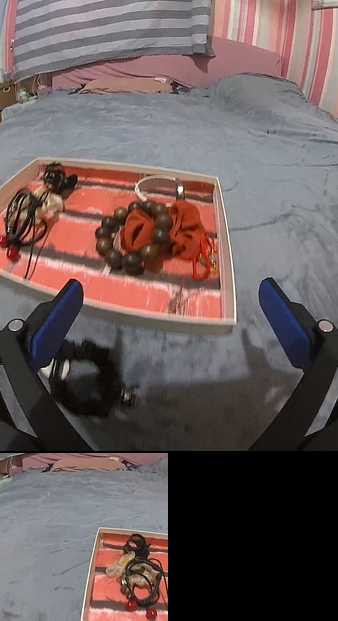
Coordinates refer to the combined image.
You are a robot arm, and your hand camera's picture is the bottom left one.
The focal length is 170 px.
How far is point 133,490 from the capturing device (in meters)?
0.783

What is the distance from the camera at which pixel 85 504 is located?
61.7 centimetres

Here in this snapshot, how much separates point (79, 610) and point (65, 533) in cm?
23.3

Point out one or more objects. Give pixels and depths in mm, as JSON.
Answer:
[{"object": "grey blanket", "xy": [7, 558], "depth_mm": 355}]

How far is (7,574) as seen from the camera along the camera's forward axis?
0.306 metres

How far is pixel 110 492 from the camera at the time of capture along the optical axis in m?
0.743

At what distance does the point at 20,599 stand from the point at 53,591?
0.059 metres

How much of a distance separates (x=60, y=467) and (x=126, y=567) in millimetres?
1421

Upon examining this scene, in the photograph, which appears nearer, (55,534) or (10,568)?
(10,568)

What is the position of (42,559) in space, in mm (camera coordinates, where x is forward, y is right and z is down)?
(339, -85, 44)

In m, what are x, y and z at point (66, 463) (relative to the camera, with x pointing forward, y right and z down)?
(1.533, -0.178, -0.706)

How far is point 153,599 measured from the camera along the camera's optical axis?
232 millimetres

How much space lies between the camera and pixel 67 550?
0.364m

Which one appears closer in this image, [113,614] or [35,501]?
[113,614]

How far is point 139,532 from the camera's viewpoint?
0.363m

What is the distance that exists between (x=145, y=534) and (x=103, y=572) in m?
0.140

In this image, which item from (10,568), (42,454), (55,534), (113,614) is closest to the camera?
(113,614)

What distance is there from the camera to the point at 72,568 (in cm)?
31.0
